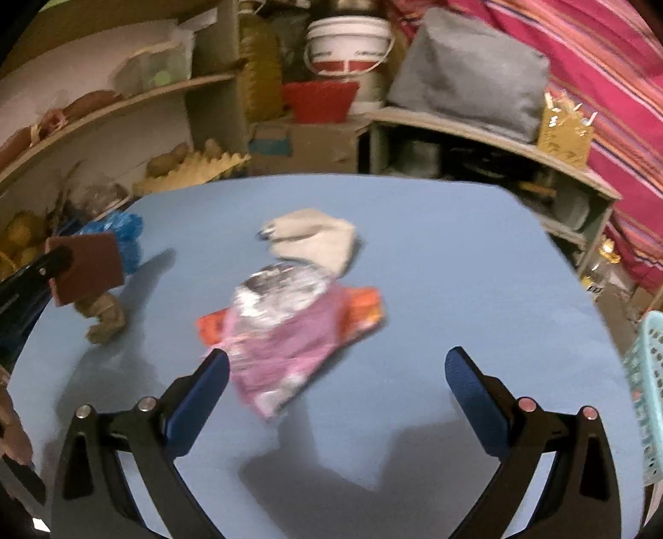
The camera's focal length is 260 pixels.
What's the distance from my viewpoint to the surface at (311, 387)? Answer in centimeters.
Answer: Around 15.9 cm.
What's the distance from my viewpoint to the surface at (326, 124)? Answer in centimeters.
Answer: Around 61.8 cm.
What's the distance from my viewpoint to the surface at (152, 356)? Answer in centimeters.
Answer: Around 17.2 cm.
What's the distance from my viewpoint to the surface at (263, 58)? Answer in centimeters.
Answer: Around 63.5 cm.
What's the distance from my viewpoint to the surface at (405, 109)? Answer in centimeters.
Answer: Around 71.3 cm.
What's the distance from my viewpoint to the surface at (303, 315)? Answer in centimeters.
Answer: Around 14.3 cm.
